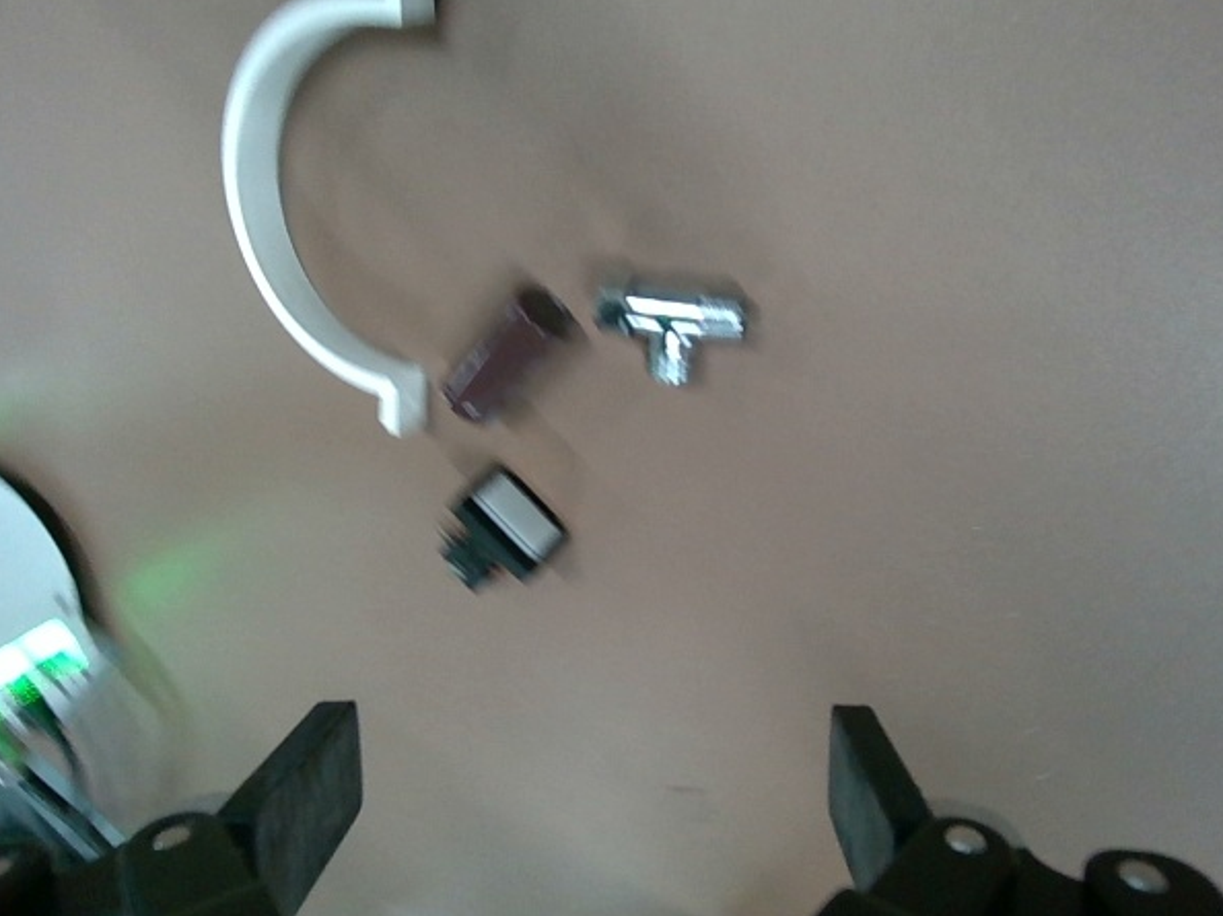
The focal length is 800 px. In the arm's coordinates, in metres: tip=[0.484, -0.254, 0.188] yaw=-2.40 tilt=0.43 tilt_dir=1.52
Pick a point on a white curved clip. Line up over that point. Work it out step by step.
White curved clip: at (320, 17)
Where the gripper would land: (760, 429)
Offset right in the picture ≈ -0.174 m
Offset up in the picture ≈ 0.161 m
Picture right, in the arm's axes = (cos(yaw), sin(yaw)) = (cos(-2.40), sin(-2.40)) = (-0.737, -0.675)
Picture up, in the arm's axes = (-sin(yaw), cos(yaw)) = (0.675, -0.737)
Move = offset right × picture right + offset up × picture up = -0.174 × (-0.737, -0.675) + 0.161 × (0.675, -0.737) = (0.237, -0.001) m
New position = tip + move = (0.484, -0.254) + (0.237, -0.001) = (0.721, -0.255) m
Distance to move = √(0.237² + (-0.001)²) = 0.237 m
Lined up to begin with (within 0.02 m)? 0.237 ≥ 0.02, so no
